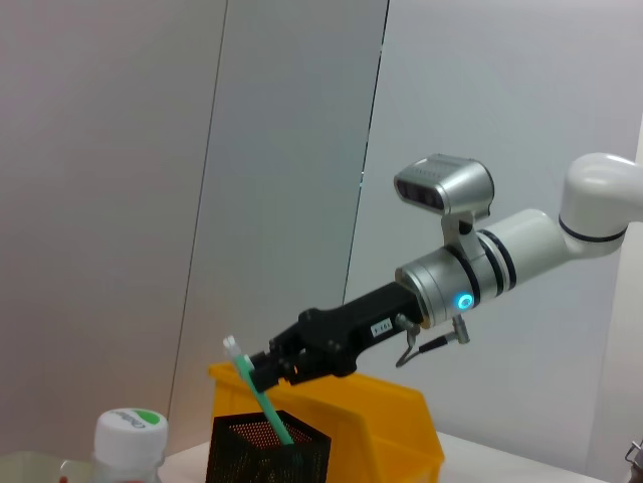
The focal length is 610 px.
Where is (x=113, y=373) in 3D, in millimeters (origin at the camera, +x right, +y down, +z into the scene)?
(-195, 125, 595)

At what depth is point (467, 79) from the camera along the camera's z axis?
95.6 centimetres

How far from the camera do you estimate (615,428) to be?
8.058 ft

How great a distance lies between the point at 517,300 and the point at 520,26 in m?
0.41

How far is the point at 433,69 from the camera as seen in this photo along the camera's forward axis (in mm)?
980

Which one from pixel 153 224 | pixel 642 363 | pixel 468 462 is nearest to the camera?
pixel 153 224

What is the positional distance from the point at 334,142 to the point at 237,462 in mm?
556

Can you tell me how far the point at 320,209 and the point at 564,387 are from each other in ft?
1.43

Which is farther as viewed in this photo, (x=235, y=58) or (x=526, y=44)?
(x=526, y=44)

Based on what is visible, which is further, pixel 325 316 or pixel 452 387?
pixel 452 387

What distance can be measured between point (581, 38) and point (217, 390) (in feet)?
2.32

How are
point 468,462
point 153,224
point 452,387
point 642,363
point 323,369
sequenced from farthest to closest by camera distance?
point 642,363
point 452,387
point 468,462
point 153,224
point 323,369

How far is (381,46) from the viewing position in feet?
3.33

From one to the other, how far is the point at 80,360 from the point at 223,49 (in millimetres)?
353

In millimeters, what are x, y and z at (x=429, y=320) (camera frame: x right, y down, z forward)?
(93, 62, 499)

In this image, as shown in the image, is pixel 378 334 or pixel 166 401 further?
pixel 166 401

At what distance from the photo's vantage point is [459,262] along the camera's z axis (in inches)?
19.83

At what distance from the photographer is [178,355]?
67.6 centimetres

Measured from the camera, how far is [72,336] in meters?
0.55

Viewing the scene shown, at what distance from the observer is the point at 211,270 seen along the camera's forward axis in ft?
2.31

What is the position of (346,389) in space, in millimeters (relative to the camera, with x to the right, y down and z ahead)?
(35, 163, 687)

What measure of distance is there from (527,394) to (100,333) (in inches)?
24.71

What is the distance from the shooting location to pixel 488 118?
94.1 cm
